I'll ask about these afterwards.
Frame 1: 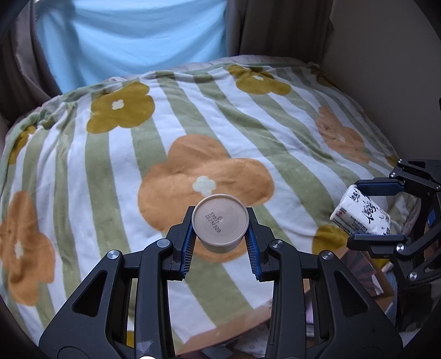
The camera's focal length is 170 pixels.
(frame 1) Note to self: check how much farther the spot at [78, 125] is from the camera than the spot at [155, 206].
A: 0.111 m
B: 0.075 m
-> B
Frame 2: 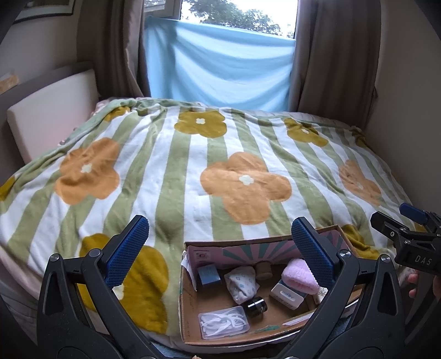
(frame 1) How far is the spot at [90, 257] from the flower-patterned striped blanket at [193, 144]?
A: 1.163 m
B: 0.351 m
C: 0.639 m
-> B
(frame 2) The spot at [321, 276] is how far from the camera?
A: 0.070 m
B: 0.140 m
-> A
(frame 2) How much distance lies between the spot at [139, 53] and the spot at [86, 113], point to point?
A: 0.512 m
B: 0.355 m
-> A
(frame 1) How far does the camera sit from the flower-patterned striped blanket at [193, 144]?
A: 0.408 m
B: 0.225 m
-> A
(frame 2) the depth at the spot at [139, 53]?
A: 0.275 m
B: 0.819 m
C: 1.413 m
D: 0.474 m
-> B
